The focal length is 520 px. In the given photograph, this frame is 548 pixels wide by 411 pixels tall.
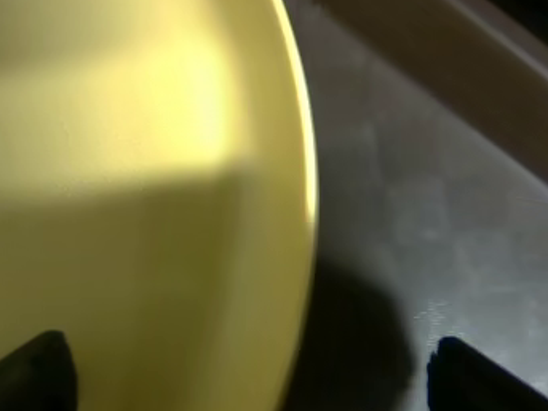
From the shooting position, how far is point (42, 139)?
10.0 cm

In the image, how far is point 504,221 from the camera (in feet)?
0.362

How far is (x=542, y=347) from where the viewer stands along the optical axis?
110mm

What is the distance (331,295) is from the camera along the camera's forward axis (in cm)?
10.6

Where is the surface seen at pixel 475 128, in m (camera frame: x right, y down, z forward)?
(0.042, -0.016, 0.110)

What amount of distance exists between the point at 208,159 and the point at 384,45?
0.143 feet

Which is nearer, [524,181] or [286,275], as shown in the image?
[286,275]

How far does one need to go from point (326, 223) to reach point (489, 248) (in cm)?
3.5

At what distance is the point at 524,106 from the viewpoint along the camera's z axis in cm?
10.2

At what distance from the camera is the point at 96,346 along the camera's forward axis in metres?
0.101

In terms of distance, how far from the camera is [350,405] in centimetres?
10.6

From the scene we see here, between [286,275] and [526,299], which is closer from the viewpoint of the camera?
[286,275]

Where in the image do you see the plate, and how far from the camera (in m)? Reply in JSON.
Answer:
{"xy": [8, 130], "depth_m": 0.100}

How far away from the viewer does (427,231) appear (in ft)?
0.356

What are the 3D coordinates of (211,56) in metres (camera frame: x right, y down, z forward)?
(-0.012, -0.029, 0.100)

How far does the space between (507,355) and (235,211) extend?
63 mm

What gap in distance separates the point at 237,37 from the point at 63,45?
0.036m
